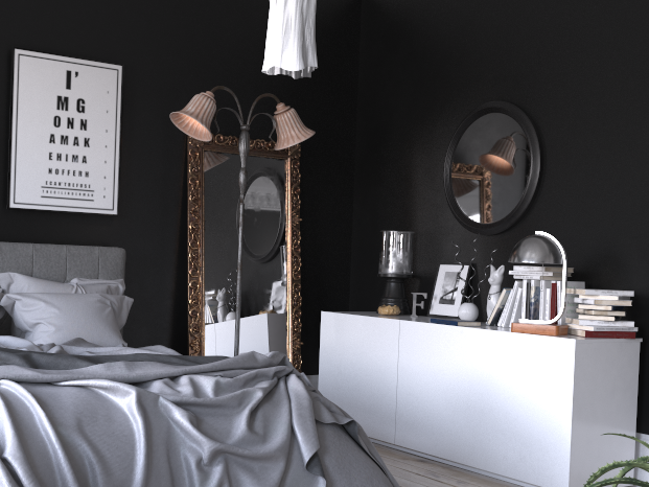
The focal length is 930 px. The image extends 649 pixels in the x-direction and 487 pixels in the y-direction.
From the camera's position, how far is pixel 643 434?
5.38 m

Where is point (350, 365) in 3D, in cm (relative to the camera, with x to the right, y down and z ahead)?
(19, 88, 663)

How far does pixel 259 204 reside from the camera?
720 cm

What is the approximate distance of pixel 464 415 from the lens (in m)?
5.66

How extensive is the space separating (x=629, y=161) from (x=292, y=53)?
3181mm

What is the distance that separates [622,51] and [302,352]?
337 centimetres

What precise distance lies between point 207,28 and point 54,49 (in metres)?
1.21

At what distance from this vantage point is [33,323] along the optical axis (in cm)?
559

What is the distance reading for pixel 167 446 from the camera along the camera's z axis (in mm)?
3808

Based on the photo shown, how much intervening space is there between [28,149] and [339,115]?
2.63 m

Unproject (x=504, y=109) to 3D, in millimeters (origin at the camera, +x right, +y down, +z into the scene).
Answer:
(1212, -904, 6350)

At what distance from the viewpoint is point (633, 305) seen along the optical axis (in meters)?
5.49

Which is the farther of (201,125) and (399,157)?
(399,157)

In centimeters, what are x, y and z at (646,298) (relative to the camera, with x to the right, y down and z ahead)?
(186, 32, 542)

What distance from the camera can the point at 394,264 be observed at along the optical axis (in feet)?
22.7

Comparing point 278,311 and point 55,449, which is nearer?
point 55,449

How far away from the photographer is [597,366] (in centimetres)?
510

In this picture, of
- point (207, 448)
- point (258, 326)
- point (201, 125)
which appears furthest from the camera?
point (258, 326)

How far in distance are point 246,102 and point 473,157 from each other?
1827 millimetres

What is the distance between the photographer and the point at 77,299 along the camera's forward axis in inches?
227

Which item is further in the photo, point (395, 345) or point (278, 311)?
point (278, 311)

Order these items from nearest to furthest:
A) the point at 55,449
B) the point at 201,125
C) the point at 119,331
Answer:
the point at 55,449, the point at 119,331, the point at 201,125

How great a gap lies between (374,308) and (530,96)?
2176 millimetres
